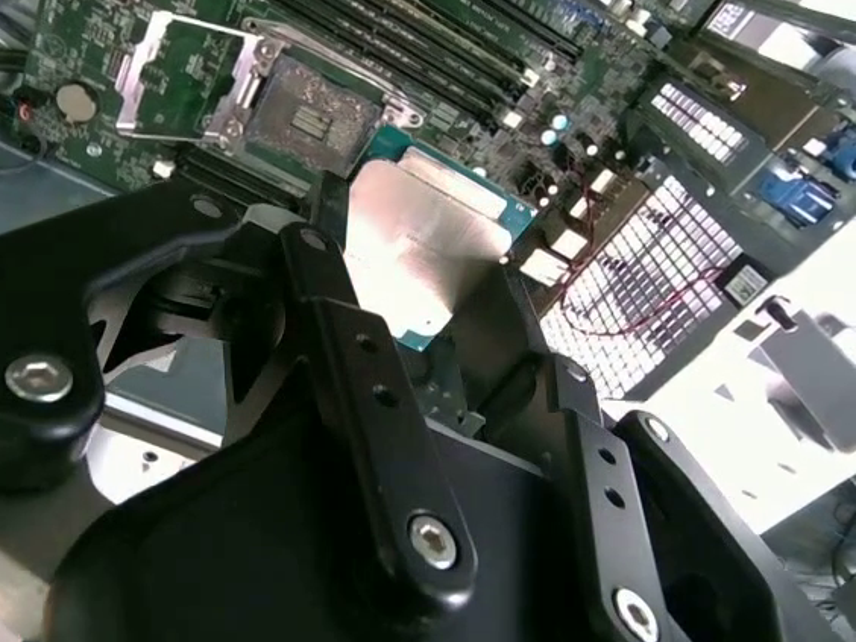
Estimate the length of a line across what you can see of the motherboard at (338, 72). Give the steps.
Physical size ~ 32.7 cm
Edges: (26, 72), (662, 72)
Apparent size = 662 - 26 = 636 px
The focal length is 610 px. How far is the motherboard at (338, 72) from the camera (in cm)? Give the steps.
Depth = focal length * physical size / apparent size = 610 * 32.7 / 636 = 31.4 cm
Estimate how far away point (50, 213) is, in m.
0.306
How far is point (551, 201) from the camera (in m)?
0.342
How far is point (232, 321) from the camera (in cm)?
10.7
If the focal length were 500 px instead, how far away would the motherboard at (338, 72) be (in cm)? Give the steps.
Depth = focal length * physical size / apparent size = 500 * 32.7 / 636 = 25.7 cm
